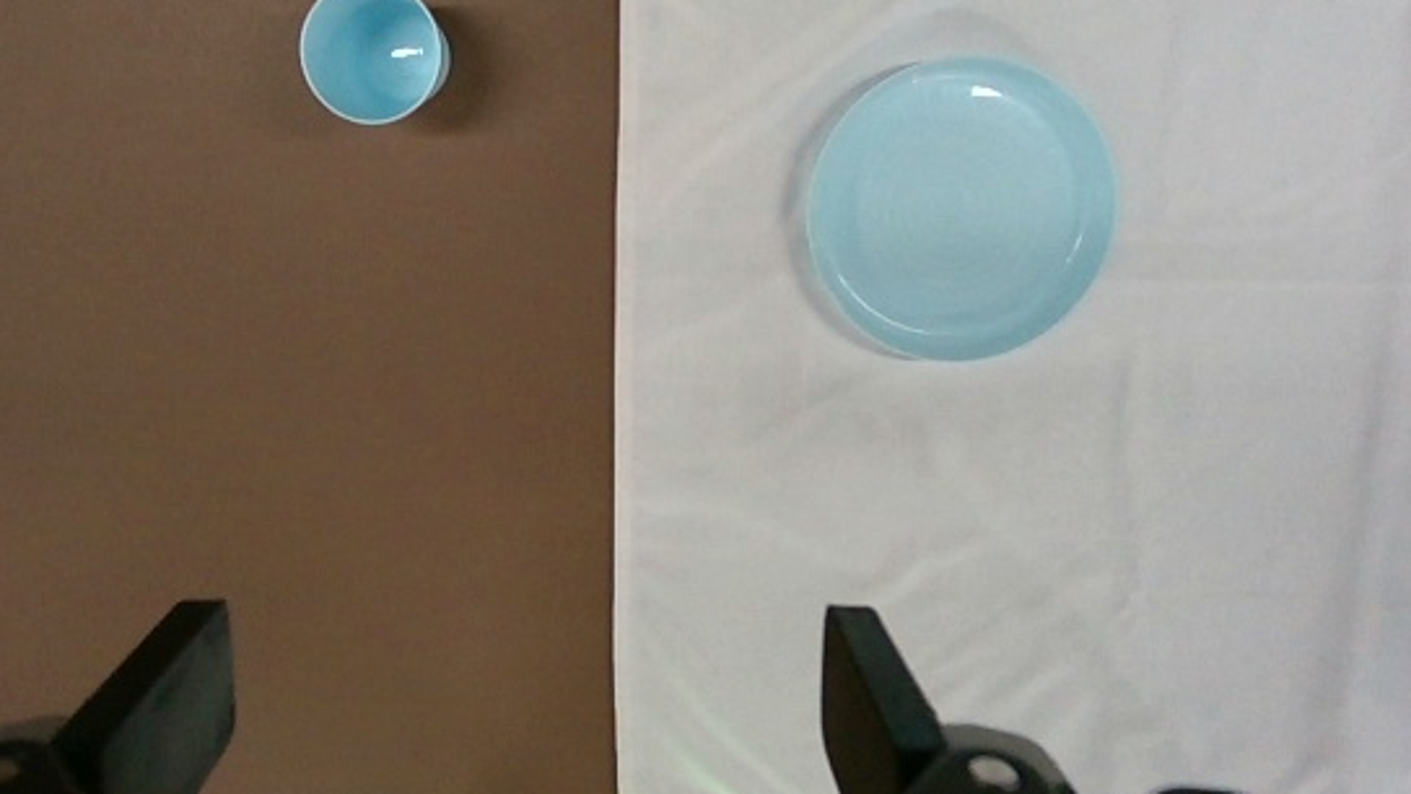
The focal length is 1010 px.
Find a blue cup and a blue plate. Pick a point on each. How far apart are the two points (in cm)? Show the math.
Blue cup: at (369, 40), depth ≈ 59.1 cm
Blue plate: at (963, 180), depth ≈ 61.1 cm
Difference across the image ≈ 36.6 cm
Depth difference = 61.1 - 59.1 = 2.0 cm
Distance = √(difference across the image² + depth difference²) = √(36.6² + 2.0²) = 36.7 cm
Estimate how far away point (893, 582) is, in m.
0.661
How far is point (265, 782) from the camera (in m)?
0.706
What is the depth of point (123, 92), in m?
0.628
